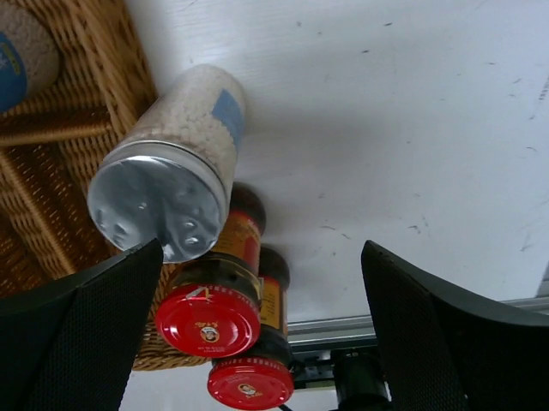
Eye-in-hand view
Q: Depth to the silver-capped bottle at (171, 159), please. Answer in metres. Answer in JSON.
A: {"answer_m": 0.134}
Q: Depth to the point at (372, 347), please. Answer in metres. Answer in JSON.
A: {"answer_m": 0.432}
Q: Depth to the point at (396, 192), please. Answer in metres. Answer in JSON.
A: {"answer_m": 0.308}
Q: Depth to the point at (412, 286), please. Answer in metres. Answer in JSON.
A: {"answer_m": 0.093}
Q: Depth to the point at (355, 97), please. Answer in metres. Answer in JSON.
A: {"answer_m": 0.259}
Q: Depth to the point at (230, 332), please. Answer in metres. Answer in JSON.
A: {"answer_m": 0.210}
